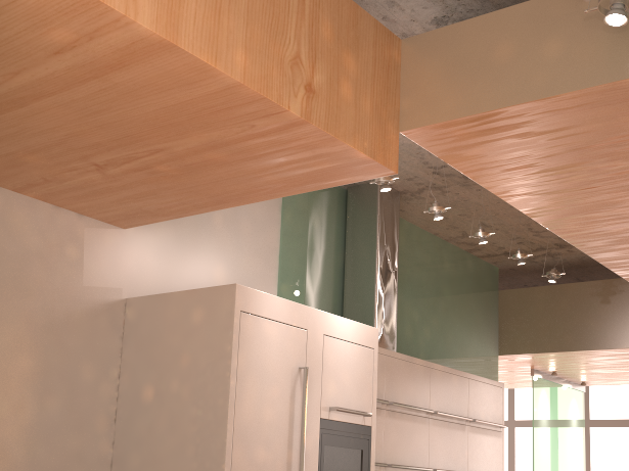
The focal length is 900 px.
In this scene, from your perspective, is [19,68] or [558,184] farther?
[558,184]

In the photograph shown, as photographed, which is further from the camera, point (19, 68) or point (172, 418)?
point (172, 418)

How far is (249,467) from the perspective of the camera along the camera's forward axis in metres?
3.91

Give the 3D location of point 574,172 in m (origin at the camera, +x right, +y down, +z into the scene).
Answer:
(1.12, -0.27, 3.97)

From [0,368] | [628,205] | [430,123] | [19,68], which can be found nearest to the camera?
[19,68]

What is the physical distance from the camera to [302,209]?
570 centimetres

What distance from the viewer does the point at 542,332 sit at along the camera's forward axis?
7570 mm

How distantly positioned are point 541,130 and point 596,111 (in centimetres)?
24

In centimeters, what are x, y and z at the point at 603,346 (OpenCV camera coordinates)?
(231, 89, 723)

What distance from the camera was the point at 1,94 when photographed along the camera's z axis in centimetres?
300

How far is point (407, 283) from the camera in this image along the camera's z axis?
21.8 feet

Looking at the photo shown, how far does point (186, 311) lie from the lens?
4.15 metres

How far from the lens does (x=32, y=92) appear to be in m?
2.98

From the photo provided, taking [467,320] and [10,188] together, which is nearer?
[10,188]

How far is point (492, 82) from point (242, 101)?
3.30 ft

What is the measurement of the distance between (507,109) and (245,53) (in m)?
1.06

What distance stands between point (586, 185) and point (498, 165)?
484 millimetres

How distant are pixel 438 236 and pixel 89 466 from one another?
3786mm

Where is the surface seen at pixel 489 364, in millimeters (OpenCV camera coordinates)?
(1470, 1086, 7584)

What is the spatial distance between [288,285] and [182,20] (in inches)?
117

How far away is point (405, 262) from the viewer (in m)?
6.66

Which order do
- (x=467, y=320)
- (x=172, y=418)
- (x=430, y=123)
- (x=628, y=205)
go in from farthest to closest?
(x=467, y=320) > (x=628, y=205) > (x=172, y=418) > (x=430, y=123)

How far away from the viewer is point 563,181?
161 inches
